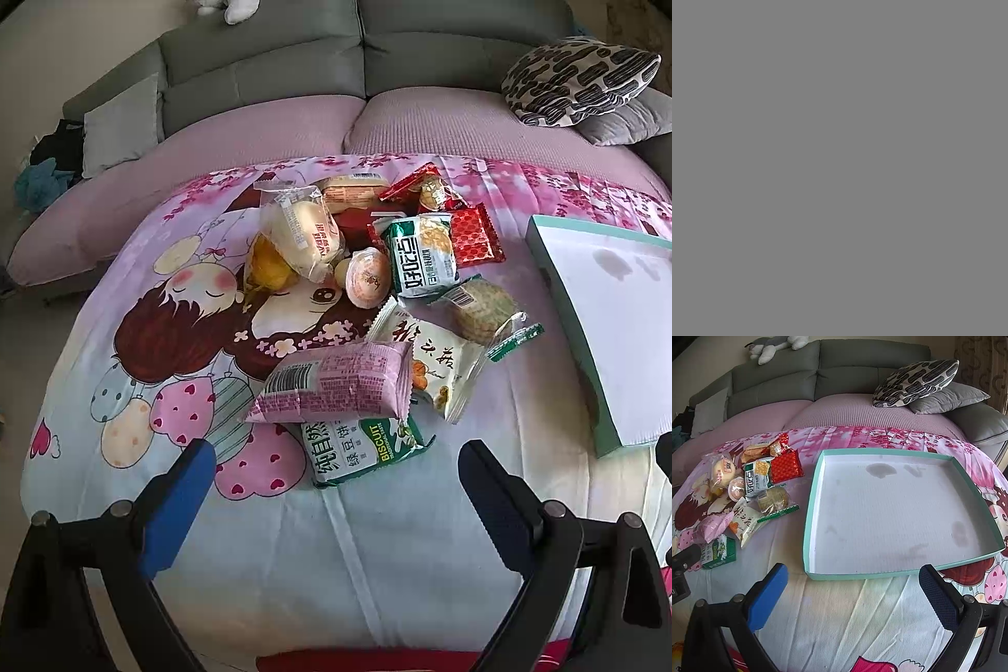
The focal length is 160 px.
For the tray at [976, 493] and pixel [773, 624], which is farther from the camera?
The tray at [976, 493].

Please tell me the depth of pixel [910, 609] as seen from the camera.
Roughly 0.136 m.

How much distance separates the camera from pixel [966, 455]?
Roughly 0.333 m.

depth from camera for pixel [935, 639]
Roughly 0.104 m.

